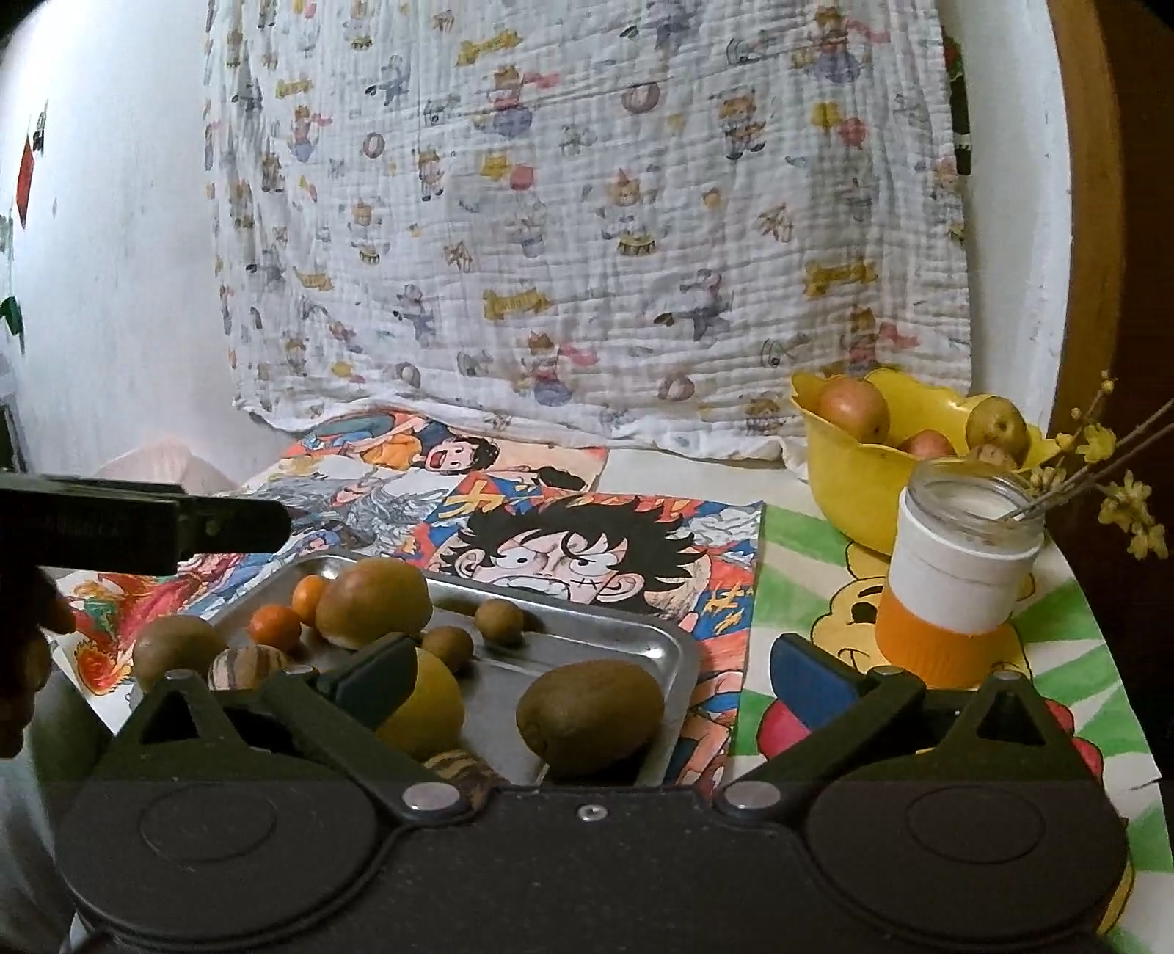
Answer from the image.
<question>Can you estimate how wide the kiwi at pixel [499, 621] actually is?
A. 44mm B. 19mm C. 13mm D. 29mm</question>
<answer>D.</answer>
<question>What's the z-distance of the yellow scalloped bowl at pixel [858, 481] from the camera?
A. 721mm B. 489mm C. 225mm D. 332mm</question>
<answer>D.</answer>
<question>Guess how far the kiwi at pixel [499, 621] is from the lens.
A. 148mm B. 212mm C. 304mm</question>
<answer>C.</answer>
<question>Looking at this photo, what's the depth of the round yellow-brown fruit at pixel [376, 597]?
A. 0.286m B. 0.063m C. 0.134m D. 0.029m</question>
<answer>A.</answer>
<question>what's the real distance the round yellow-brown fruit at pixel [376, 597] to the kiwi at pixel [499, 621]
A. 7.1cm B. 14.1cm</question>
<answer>A.</answer>
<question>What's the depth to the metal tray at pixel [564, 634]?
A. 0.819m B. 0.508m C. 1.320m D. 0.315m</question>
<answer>D.</answer>
